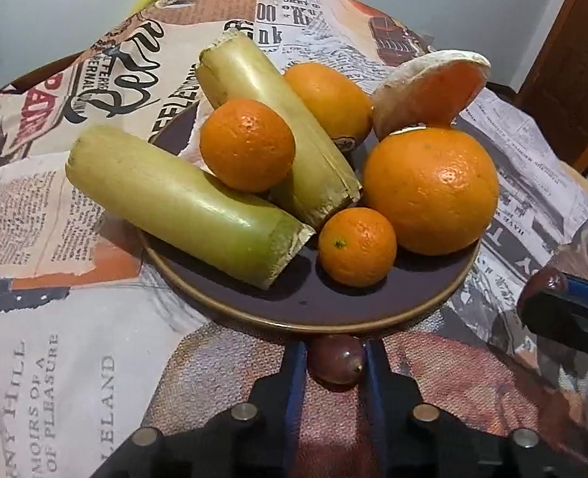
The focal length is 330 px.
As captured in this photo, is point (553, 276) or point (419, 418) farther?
point (553, 276)

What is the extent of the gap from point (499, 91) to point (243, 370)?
2502 mm

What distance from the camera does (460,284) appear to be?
0.137 metres

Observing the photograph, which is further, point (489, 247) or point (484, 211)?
point (489, 247)

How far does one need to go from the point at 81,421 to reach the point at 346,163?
0.158 meters

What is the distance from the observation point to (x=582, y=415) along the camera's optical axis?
9.9 centimetres

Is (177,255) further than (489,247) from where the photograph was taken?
No

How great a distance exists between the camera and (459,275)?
0.454 feet

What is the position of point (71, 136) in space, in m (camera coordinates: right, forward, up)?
(-0.166, 0.195, 0.078)

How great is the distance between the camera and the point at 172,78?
309 millimetres

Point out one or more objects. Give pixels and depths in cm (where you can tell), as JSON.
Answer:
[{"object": "pomelo wedge", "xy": [431, 88], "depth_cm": 12.8}, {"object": "newspaper-print tablecloth", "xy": [14, 377]}, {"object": "small dark purple fruit", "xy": [338, 364], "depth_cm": 10.8}]

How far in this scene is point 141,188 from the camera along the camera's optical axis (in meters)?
0.119

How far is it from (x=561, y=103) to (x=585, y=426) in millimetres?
2206

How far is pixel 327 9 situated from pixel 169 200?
0.534 m

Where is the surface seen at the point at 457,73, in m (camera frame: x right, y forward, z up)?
(0.067, 0.116, 0.073)

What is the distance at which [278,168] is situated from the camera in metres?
0.118

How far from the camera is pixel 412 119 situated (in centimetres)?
14.7

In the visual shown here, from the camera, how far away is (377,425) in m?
0.077
